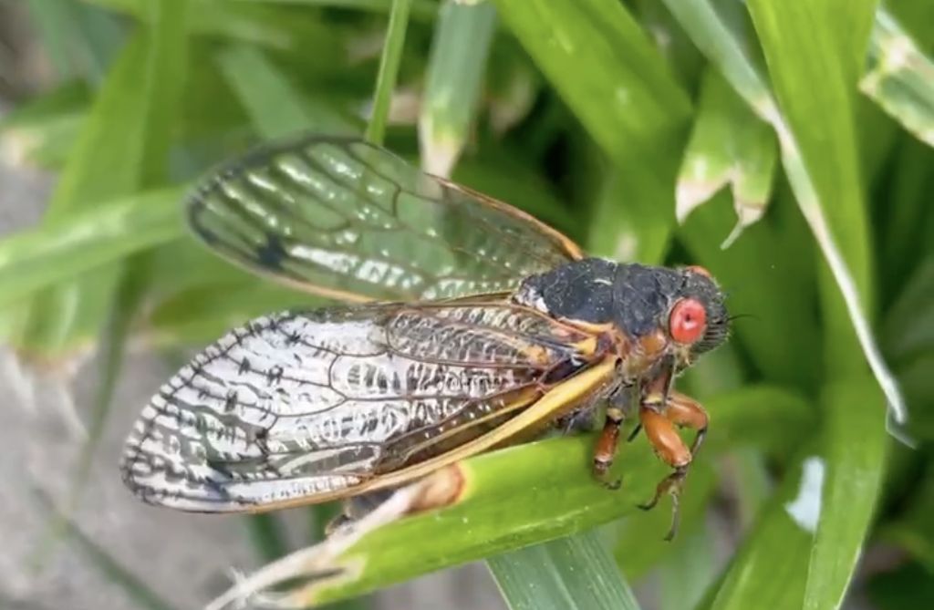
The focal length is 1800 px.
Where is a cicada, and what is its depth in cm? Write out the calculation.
Pixel: (410, 337)
Endpoints: (153, 398), (728, 318)
Span in pixels = √((728 − 153)² + (398 − 318)²) = 581 px
Real span ≈ 3.9 cm
Depth = focal length × real span ÷ span in pixels = 1800 × 3.9 ÷ 581 = 12.1 cm
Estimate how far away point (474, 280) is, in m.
0.134
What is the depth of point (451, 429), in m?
0.116
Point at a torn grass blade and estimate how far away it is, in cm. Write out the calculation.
Pixel: (505, 507)
Endpoints: (216, 605), (809, 409)
Span in pixels = √((809 − 216)² + (605 − 409)²) = 625 px
Real span ≈ 3.7 cm
Depth = focal length × real span ÷ span in pixels = 1800 × 3.7 ÷ 625 = 10.7 cm
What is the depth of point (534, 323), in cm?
12.1
